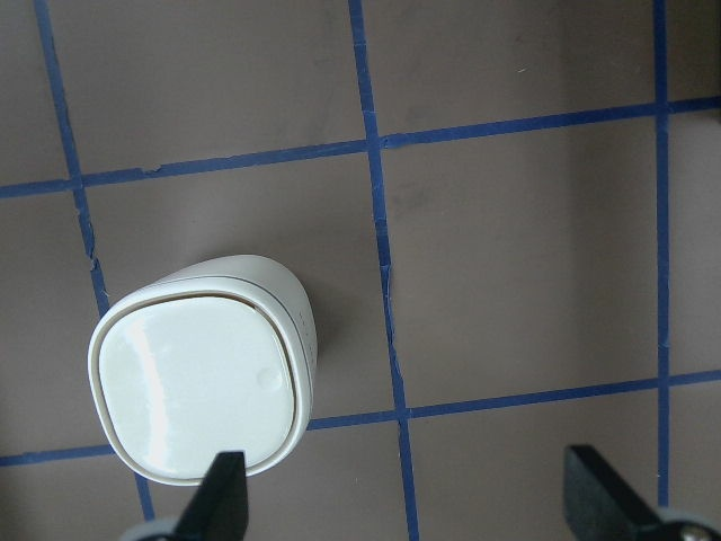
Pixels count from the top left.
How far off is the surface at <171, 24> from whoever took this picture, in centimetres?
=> 40.3
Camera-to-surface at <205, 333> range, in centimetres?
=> 31.1
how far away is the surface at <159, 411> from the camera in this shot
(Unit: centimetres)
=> 31.9
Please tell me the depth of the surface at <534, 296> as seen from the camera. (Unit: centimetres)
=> 45.3
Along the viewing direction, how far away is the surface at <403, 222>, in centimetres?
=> 43.8
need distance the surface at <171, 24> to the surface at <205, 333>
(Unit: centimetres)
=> 25.2
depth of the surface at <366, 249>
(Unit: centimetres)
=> 44.2
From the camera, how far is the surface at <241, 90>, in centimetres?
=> 41.4
